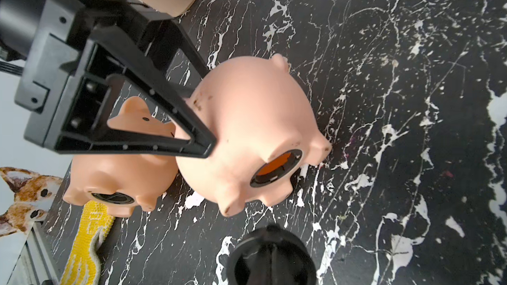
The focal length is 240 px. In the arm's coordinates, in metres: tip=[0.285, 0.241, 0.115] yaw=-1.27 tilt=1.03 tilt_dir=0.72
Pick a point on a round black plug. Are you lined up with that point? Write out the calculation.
Round black plug: pixel (307, 264)
Spot straight below the gripper: (275, 258)
Offset right in the image ≈ 0.017 m
Offset up in the image ≈ -0.001 m
Image right, in the arm's axes = (cos(yaw), sin(yaw)) = (cos(-1.27), sin(-1.27)) = (0.296, -0.955)
Image up, in the arm's axes = (-sin(yaw), cos(yaw)) = (0.955, 0.296)
Move = offset right × image right + offset up × image up = 0.017 × (0.296, -0.955) + (-0.001) × (0.955, 0.296) = (0.004, -0.017) m
Target = tip + move = (0.285, 0.241) + (0.004, -0.017) = (0.289, 0.224) m
Length of the move = √(0.004² + (-0.017)²) = 0.017 m
Lined up (within 0.02 m)? 0.017 < 0.02, so yes
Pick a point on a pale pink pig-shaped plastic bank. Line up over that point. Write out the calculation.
Pale pink pig-shaped plastic bank: pixel (249, 128)
Spot straight below the gripper: (275, 258)
Offset right in the image ≈ -0.026 m
Offset up in the image ≈ 0.062 m
Image right, in the arm's axes = (cos(yaw), sin(yaw)) = (cos(-1.27), sin(-1.27)) = (0.296, -0.955)
Image up, in the arm's axes = (-sin(yaw), cos(yaw)) = (0.955, 0.296)
Move = offset right × image right + offset up × image up = -0.026 × (0.296, -0.955) + 0.062 × (0.955, 0.296) = (0.052, 0.043) m
Target = tip + move = (0.285, 0.241) + (0.052, 0.043) = (0.337, 0.284) m
Length of the move = √(0.052² + 0.043²) = 0.067 m
Already lined up (within 0.02 m)? 0.067 ≥ 0.02, so no
